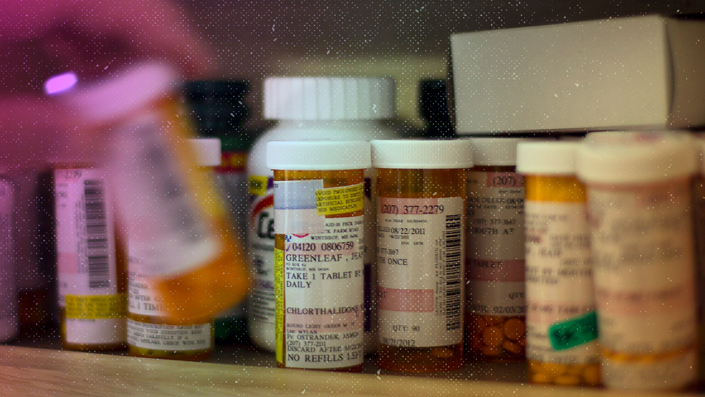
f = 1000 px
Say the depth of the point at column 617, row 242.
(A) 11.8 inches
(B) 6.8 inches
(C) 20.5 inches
A
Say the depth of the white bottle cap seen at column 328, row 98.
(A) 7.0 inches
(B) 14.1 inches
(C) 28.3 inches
B
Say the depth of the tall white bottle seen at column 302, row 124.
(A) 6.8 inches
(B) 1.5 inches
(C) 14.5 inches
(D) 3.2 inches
C
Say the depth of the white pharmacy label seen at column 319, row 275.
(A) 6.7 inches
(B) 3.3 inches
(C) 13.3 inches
C
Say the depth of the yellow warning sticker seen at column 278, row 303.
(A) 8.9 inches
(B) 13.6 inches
B
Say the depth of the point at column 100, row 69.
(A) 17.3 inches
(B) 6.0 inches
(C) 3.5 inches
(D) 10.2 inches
A
